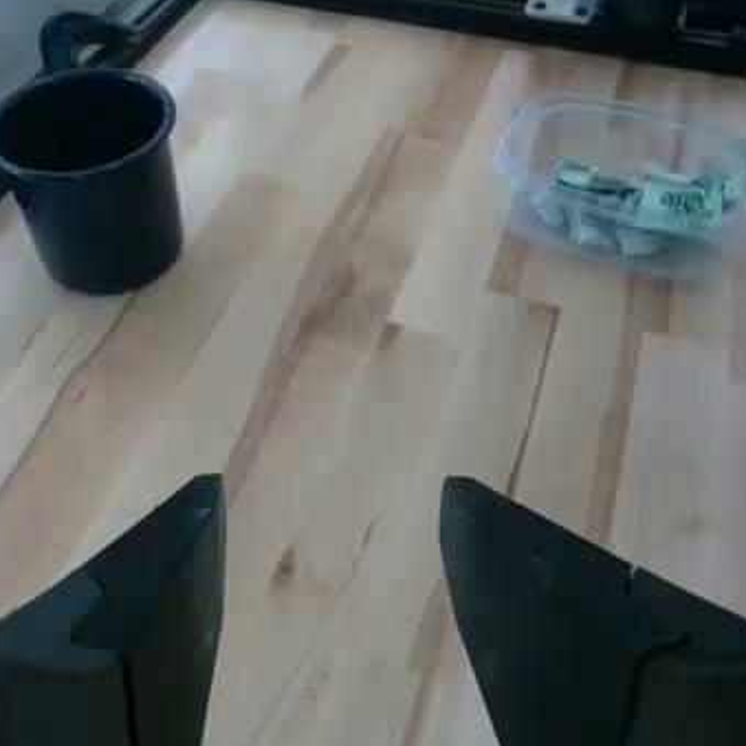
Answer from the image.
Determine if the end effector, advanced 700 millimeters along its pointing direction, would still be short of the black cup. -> No
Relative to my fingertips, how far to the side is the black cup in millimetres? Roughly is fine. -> left by 124
